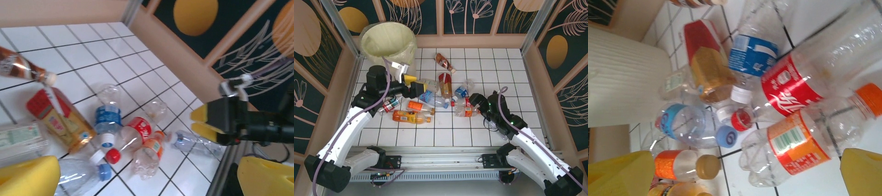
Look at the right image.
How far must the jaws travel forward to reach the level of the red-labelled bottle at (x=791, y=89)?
103 mm.
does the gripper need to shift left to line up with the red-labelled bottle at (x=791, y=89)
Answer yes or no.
No.
